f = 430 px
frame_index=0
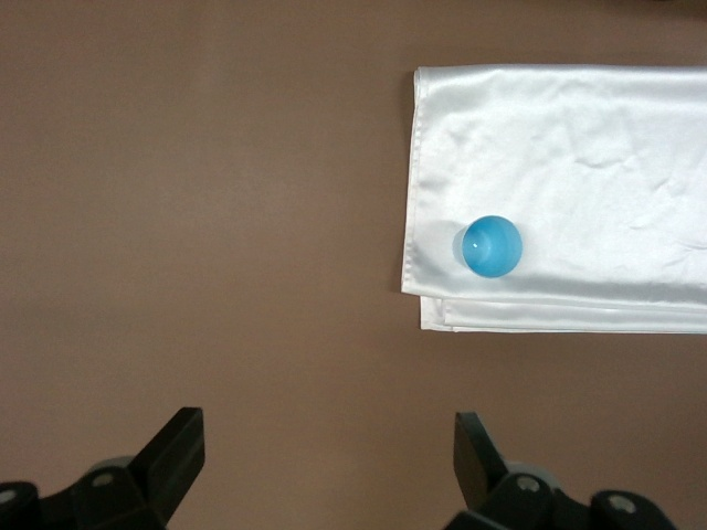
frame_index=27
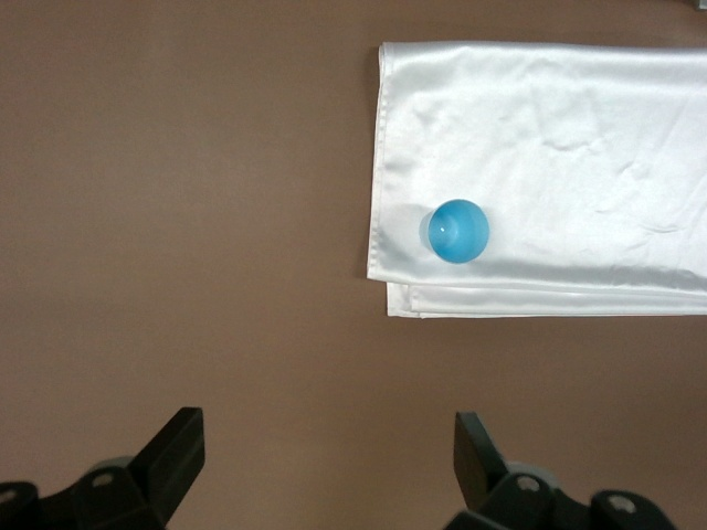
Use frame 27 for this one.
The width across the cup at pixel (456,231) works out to 3.0 in.
